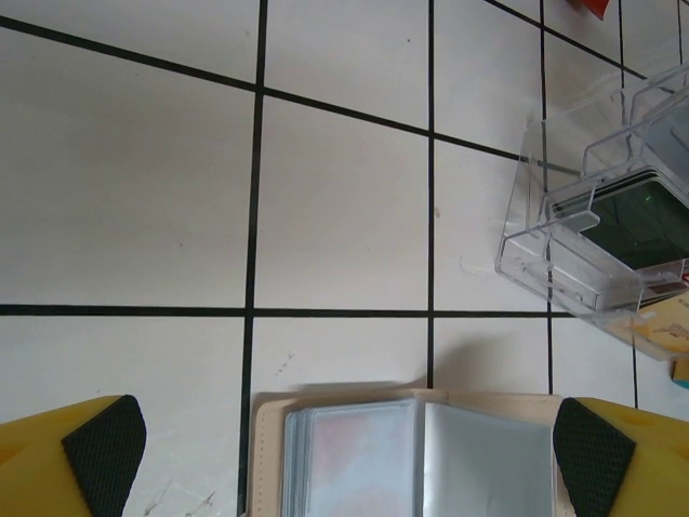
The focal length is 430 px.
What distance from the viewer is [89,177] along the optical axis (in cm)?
15.7

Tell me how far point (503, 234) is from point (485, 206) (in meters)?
0.02

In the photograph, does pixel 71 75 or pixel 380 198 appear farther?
pixel 380 198

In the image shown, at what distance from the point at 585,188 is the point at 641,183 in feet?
0.08

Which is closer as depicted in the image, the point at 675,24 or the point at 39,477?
the point at 39,477

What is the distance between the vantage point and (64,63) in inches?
6.15

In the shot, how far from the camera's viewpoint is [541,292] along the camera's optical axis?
274 millimetres

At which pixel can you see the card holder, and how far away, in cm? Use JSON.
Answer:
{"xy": [410, 460], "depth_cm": 20.4}

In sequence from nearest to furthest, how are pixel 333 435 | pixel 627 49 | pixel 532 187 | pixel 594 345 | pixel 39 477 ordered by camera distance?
pixel 39 477, pixel 333 435, pixel 532 187, pixel 594 345, pixel 627 49

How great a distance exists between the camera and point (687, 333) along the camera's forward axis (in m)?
0.30

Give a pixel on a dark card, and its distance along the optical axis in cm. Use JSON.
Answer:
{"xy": [636, 220], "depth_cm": 23.9}

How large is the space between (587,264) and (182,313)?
10.39 inches

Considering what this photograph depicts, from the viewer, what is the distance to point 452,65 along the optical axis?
25.2 centimetres

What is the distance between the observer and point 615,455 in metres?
0.07

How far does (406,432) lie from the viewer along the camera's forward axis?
0.20 m

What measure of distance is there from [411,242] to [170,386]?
13.4cm

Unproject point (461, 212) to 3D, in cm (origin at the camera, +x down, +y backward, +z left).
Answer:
(-2.6, -24.6, -6.7)

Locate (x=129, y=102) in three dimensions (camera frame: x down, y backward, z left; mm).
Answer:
(-61, -166, 84)

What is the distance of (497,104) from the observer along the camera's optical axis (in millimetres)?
268
